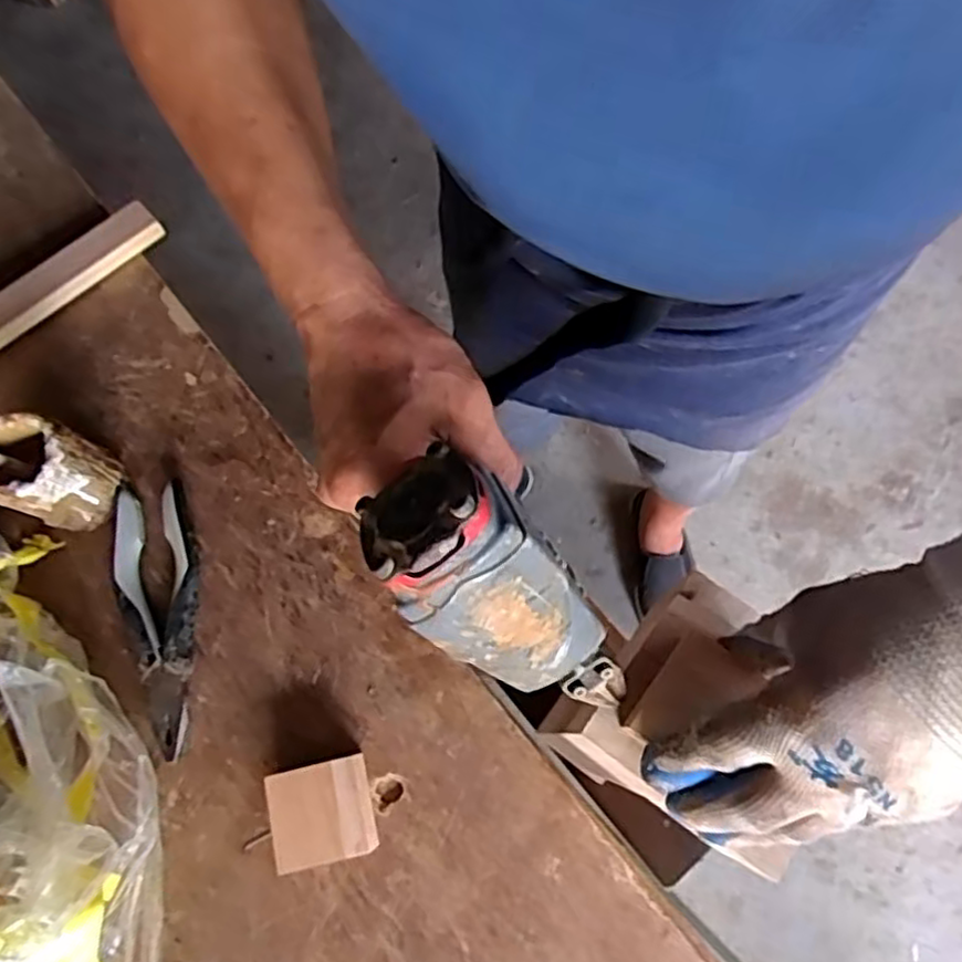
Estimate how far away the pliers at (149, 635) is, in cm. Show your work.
Edge pixels: (170, 480), (168, 761)
Actual span across the view ≈ 20.2 cm
Apparent span = √((170 − 168)² + (761 − 480)²) = 281 px
Focal length ≈ 760 px
Depth = focal length × actual span ÷ apparent span = 760 × 20.2 ÷ 281 = 54.6 cm
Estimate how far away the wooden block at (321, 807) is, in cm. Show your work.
Edge pixels: (269, 829), (373, 804)
Actual span across the view ≈ 7.0 cm
Apparent span = √((373 − 269)² + (829 − 804)²) = 107 px
Depth = focal length × actual span ÷ apparent span = 760 × 7.0 ÷ 107 = 49.7 cm
